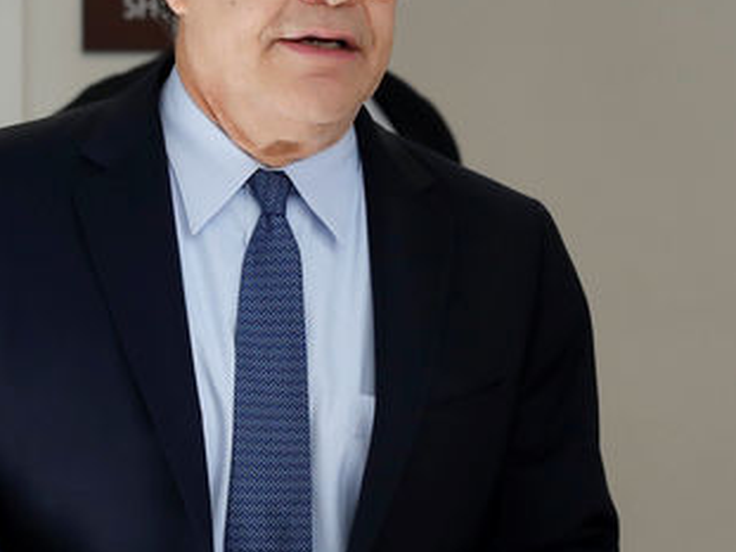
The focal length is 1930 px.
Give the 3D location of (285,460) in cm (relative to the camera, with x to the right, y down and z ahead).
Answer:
(-7, 15, 159)

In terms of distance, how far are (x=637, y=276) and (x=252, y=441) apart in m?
1.32

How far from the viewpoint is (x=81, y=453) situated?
1.57 m

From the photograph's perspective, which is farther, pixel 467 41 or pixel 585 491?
pixel 467 41

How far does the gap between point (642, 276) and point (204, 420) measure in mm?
1328

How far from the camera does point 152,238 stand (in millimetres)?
1616

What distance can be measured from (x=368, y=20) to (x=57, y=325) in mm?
359

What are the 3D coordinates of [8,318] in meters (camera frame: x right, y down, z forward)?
(-0.30, 0.04, 1.58)

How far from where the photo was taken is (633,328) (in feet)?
9.23

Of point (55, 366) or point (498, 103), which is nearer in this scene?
point (55, 366)

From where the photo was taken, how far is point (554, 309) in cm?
178

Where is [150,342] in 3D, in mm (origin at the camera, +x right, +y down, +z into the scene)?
(-178, 54, 1572)

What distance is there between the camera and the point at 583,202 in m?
2.83

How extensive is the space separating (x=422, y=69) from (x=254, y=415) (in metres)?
1.33

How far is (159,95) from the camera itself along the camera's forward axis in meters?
1.74

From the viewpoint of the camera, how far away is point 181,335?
158 cm

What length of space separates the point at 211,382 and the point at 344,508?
0.16 m

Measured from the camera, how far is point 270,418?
160cm

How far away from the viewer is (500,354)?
1.70 meters

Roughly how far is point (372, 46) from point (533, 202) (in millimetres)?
311

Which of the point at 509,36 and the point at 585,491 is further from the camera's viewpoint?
the point at 509,36
